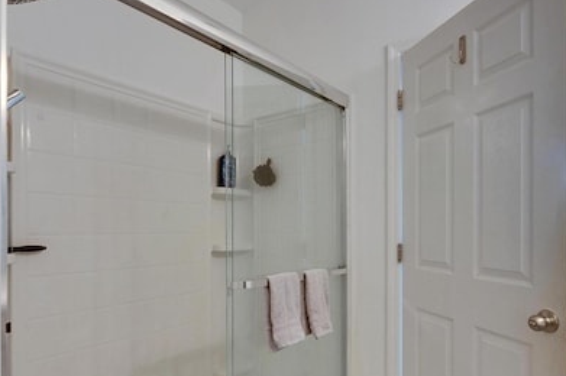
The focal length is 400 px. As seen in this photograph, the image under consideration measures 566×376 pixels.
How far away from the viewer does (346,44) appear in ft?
7.19

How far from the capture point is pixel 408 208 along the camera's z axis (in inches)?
72.1

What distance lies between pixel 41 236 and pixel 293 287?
1080 millimetres

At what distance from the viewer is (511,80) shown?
4.32ft

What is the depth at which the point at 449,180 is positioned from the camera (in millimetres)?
1592

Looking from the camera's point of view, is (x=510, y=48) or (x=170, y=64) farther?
(x=170, y=64)

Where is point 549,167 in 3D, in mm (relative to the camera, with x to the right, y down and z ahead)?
(818, -63, 1169)

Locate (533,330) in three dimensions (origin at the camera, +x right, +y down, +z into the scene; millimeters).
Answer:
(782, 445, 1154)

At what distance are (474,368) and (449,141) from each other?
892mm

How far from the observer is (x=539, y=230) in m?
1.19

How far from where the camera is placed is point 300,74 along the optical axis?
1811 millimetres

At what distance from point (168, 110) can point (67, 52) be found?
0.54 m

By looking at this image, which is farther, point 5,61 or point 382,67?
point 382,67

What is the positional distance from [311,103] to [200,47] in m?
0.90

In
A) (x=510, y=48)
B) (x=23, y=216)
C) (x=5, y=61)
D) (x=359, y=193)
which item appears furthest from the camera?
(x=359, y=193)

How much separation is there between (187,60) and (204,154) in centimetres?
53

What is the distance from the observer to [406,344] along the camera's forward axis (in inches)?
70.7

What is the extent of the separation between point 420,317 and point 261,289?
732mm

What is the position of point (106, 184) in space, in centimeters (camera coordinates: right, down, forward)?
(-83, -1, 201)

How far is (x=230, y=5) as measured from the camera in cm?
268

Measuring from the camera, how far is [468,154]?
1.50 m

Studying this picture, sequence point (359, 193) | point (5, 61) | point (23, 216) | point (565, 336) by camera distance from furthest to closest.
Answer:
1. point (359, 193)
2. point (23, 216)
3. point (565, 336)
4. point (5, 61)
